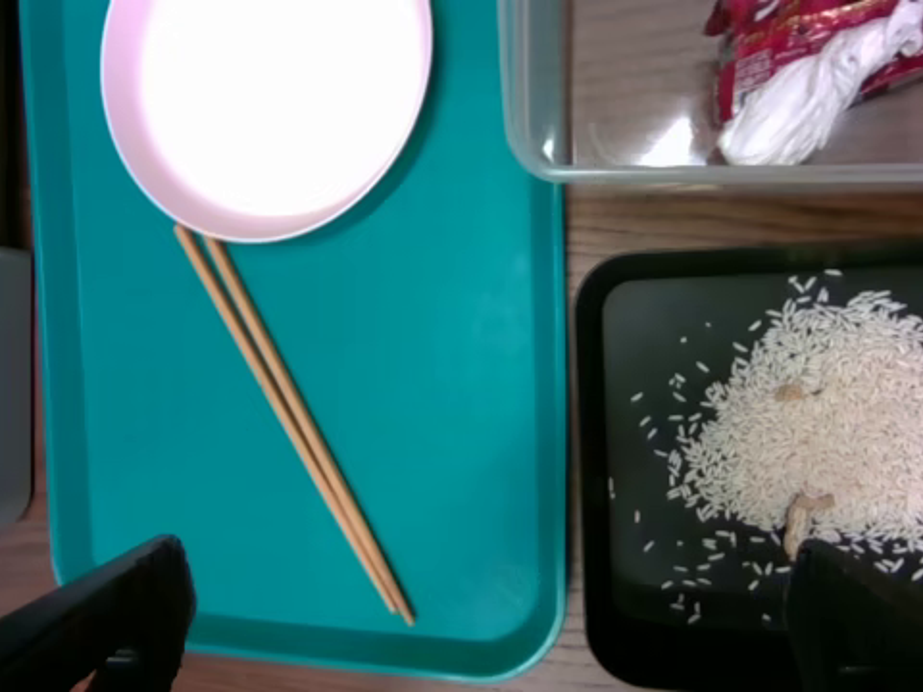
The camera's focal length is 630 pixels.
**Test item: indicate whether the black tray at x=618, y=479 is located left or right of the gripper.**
It's right for the black tray at x=618, y=479.

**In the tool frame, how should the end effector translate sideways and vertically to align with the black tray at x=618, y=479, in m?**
The in-plane displacement from the gripper axis to the black tray at x=618, y=479 amounts to 0.063 meters to the right and 0.116 meters down.

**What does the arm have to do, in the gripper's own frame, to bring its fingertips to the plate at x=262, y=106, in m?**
The TCP reaches the plate at x=262, y=106 after a tool-frame translation of 0.122 meters to the left, 0.048 meters up and 0.282 meters forward.

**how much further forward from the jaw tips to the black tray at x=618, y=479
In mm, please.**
Still 179 millimeters.

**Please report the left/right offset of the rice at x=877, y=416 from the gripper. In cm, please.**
From here, 17.2 centimeters to the right.

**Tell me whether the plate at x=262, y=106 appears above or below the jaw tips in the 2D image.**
The plate at x=262, y=106 appears above the jaw tips in the 2D image.

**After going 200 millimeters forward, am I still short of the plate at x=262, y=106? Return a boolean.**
true

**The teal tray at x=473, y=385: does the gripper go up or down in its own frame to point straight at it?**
In the gripper frame, pointing straight at the teal tray at x=473, y=385 requires the gripper to move down.

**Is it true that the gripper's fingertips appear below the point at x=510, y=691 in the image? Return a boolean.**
False.

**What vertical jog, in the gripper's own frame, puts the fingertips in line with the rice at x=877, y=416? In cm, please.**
For the arm to point straight at the rice at x=877, y=416, its up/down shift in the gripper's frame is 7.2 centimeters down.

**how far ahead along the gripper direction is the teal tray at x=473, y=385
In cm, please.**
20.9 centimeters forward.

